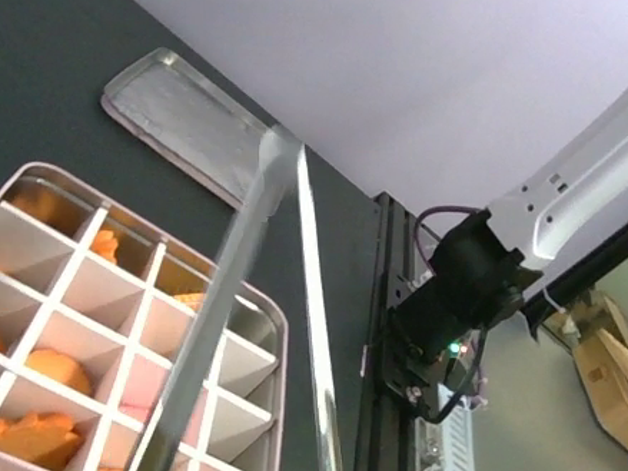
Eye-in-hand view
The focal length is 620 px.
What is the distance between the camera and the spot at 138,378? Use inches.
It's 12.1 inches away.

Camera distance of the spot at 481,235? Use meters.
The camera is 0.544 meters from the spot at 481,235.

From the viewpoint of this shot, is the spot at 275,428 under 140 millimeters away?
no

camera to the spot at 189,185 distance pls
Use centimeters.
Around 55.5 centimeters.

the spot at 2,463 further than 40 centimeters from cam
no

